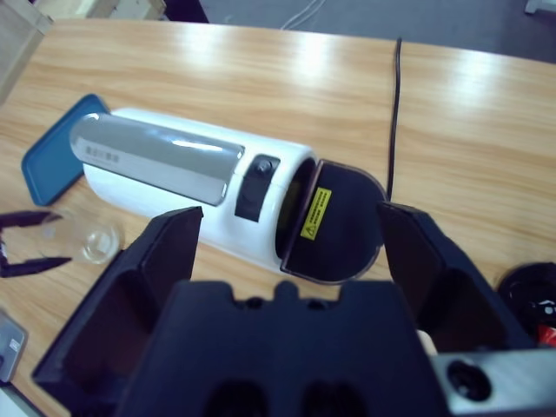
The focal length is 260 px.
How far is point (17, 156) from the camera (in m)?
0.584
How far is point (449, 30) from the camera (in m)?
1.242
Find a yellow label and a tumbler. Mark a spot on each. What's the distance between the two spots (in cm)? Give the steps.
Yellow label: at (315, 215), depth ≈ 21.9 cm
Tumbler: at (96, 244), depth ≈ 47.2 cm
Offset in the image plane ≈ 37.5 cm
Depth offset = 47.2 − 21.9 = 25.3 cm
Total distance = √(offset in the image plane² + depth offset²) = √(37.5² + 25.3²) = 45.2 cm
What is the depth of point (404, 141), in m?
0.388
